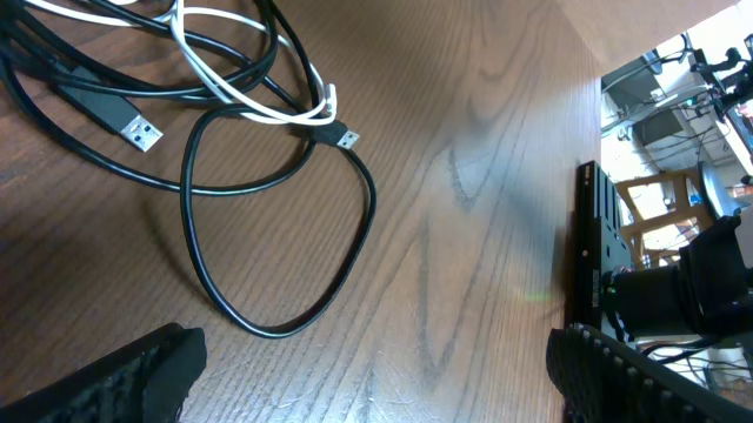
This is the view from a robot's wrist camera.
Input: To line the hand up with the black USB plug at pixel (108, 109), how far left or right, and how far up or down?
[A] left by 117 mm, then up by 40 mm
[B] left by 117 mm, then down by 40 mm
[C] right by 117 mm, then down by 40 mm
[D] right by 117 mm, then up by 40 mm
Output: [A]
